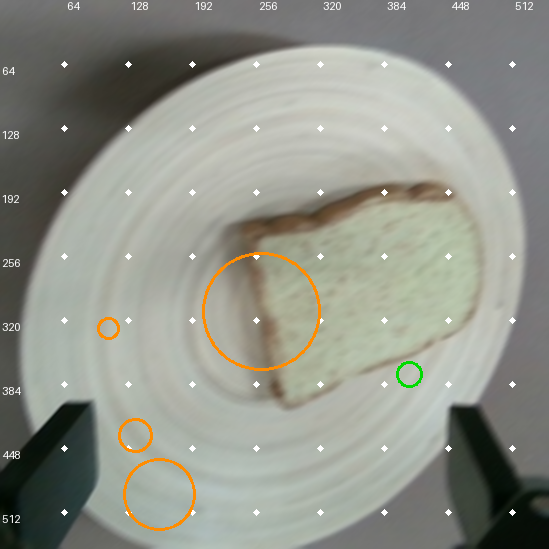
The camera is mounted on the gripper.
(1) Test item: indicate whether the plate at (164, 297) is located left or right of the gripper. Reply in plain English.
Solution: Left!
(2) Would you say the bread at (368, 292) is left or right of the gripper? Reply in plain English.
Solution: Right!
